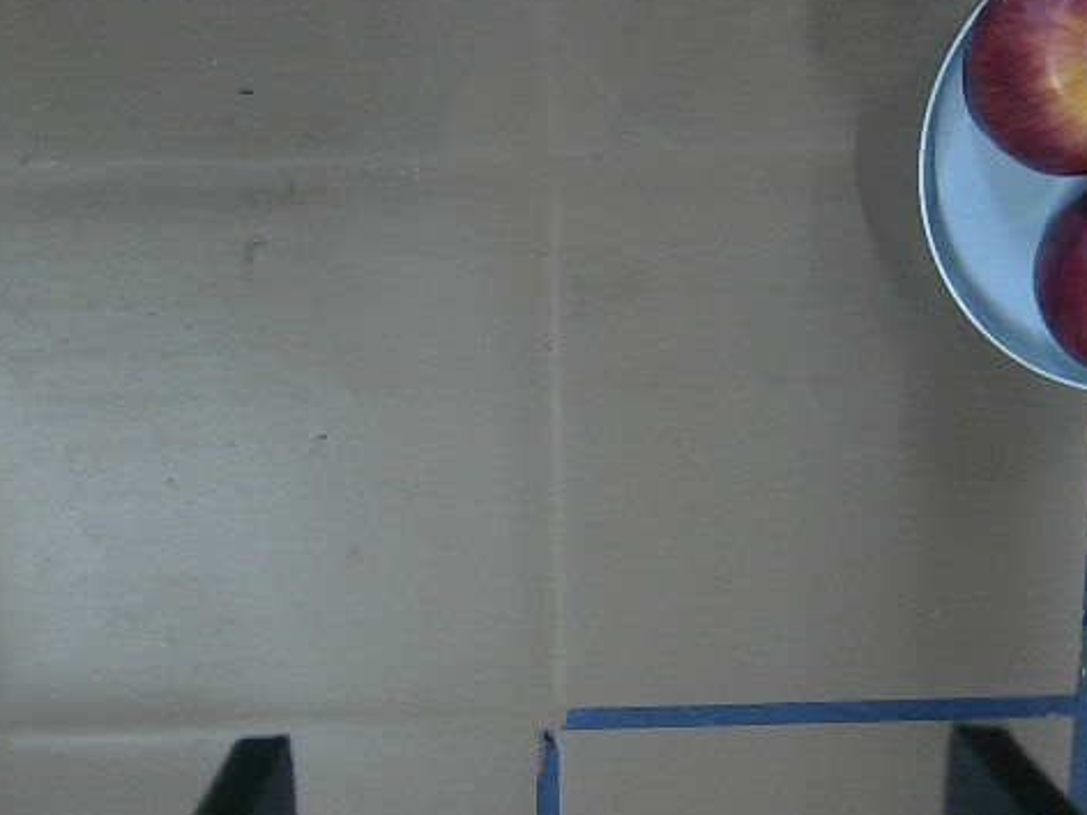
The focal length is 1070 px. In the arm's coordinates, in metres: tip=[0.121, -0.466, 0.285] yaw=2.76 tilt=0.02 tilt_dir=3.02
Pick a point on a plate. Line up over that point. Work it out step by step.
Plate: at (986, 208)
Spot straight below the gripper: (557, 445)
Gap right in the picture: about 0.171 m
Gap up in the picture: about 0.094 m
Picture right, in the arm's axes = (cos(yaw), sin(yaw)) = (cos(2.76), sin(2.76)) = (-0.928, 0.372)
Picture up, in the arm's axes = (-sin(yaw), cos(yaw)) = (-0.372, -0.928)
Move = gap right * picture right + gap up * picture up = 0.171 * (-0.928, 0.372) + 0.094 * (-0.372, -0.928) = (-0.194, -0.024) m
Goal = tip + move = (0.121, -0.466) + (-0.194, -0.024) = (-0.073, -0.490) m
Distance to move = sqrt((-0.194)^2 + (-0.024)^2) = 0.195 m
Lined up to begin with (within 0.02 m)? 0.195 >= 0.02, so no
